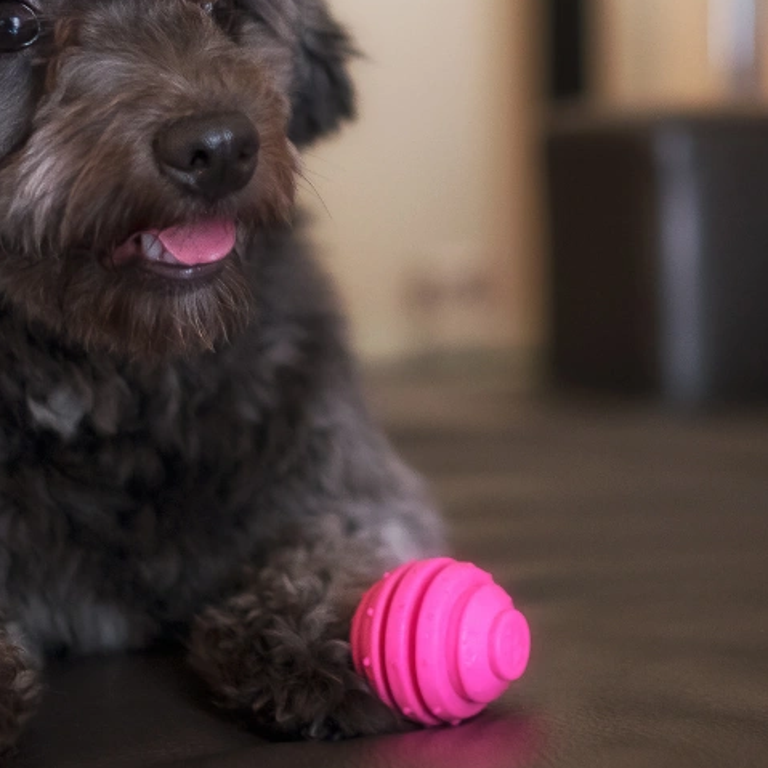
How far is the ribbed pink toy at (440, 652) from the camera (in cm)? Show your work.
Endpoints: (350, 642), (530, 642)
True size ≈ 4.2 cm
Size in pixels = 530 − 350 = 180 px
Focal length ≈ 1770 px
Distance = focal length × true size / size in pixels = 1770 × 4.2 / 180 = 41.3 cm
